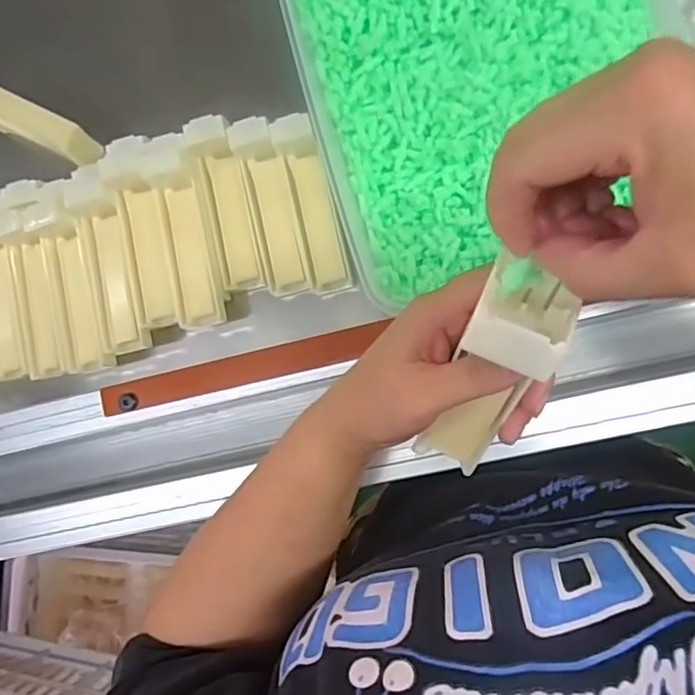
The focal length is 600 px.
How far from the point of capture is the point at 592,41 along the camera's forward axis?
41.1cm

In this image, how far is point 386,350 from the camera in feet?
0.909

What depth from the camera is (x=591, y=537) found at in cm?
26.2

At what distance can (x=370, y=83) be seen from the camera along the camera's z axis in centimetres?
46.9

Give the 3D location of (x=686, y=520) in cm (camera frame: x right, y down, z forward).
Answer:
(14.2, 7.2, 25.3)

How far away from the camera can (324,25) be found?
1.476ft

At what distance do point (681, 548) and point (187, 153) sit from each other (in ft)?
1.450

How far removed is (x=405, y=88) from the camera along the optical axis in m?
0.464

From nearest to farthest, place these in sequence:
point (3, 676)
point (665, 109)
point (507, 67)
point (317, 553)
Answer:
point (665, 109), point (317, 553), point (507, 67), point (3, 676)

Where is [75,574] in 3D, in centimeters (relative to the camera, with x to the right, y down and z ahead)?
(-45.1, 37.7, 100.2)

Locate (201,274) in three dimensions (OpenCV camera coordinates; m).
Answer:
(-0.123, -0.061, 0.506)

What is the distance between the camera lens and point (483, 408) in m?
0.311

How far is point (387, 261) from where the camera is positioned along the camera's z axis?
0.455 m

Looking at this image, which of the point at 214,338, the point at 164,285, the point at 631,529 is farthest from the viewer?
the point at 214,338

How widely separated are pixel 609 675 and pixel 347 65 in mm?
431

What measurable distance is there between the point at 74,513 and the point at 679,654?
0.610 metres

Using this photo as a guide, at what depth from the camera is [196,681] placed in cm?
26.8

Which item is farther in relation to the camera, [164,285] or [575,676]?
[164,285]

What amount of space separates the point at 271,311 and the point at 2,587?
73.3cm

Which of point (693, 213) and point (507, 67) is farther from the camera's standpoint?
point (507, 67)

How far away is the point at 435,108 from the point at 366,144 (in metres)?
0.059

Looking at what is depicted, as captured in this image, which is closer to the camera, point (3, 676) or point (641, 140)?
point (641, 140)

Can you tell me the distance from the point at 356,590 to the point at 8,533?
18.35 inches
